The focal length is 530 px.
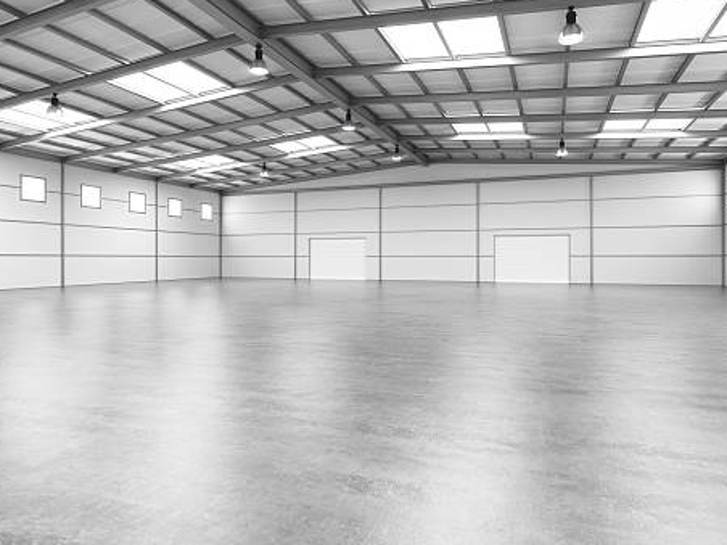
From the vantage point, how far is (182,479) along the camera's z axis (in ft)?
10.9

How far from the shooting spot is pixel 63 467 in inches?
138

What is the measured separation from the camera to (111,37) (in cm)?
1227

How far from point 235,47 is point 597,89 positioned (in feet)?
33.3

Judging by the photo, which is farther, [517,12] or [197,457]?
[517,12]

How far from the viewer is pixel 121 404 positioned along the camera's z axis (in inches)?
194

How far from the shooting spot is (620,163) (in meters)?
25.7

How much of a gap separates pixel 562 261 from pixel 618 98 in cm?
1121

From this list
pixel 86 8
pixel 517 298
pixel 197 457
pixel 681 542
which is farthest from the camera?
pixel 517 298

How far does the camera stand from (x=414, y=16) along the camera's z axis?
10811 mm

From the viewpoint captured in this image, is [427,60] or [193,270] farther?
[193,270]

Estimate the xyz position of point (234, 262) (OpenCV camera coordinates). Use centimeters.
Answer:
(-833, -65, 3393)

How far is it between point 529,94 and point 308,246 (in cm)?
1870

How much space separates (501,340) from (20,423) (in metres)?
6.67

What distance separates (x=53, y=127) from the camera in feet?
63.9

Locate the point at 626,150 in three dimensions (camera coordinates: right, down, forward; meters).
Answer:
(11.82, -5.52, 23.50)

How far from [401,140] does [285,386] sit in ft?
63.2

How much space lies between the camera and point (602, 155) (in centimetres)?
2507

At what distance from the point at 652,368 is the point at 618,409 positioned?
2.04 meters

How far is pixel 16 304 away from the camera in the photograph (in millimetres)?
15085

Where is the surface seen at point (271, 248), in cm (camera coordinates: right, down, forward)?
(-577, -154, 3286)

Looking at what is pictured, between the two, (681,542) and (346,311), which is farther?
(346,311)

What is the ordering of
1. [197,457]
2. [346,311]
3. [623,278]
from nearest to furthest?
[197,457]
[346,311]
[623,278]
